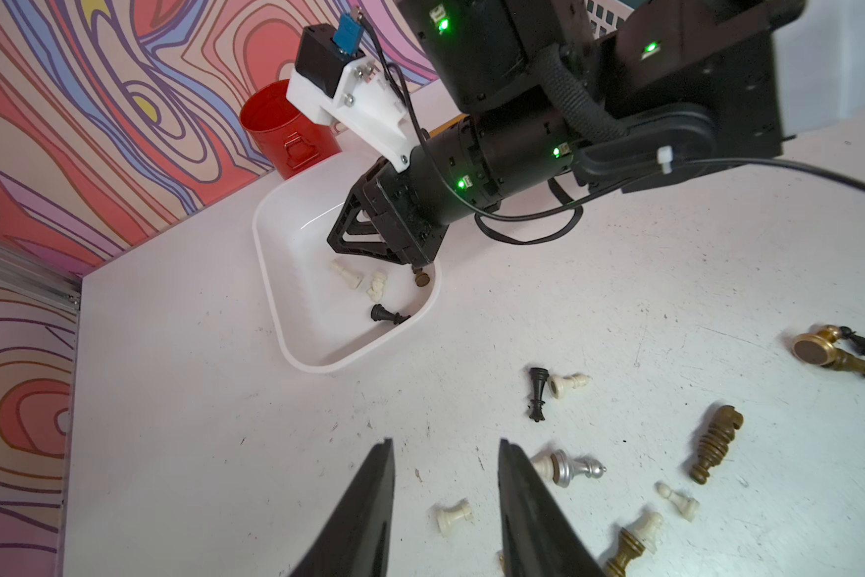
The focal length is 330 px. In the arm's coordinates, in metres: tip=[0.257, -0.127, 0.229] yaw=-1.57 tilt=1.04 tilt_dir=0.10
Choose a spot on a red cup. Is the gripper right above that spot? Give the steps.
Red cup: pixel (297, 142)
Going straight down, the gripper lands at: (487, 486)
Error right in the picture: about -0.195 m
Error up in the picture: about 0.330 m
Picture right, in the arm's axes = (cos(yaw), sin(yaw)) = (cos(-1.57), sin(-1.57)) = (0.001, -1.000)
Picture up, in the arm's axes = (-sin(yaw), cos(yaw)) = (1.000, 0.001)
Move = error right * picture right + error up * picture up = -0.195 * (0.001, -1.000) + 0.330 * (1.000, 0.001) = (0.330, 0.195) m
Target = tip + move = (0.257, -0.127) + (0.330, 0.195) = (0.587, 0.068) m
Distance to move = sqrt(0.330^2 + 0.195^2) = 0.383 m
Lined up (within 0.02 m)? 0.383 >= 0.02, so no
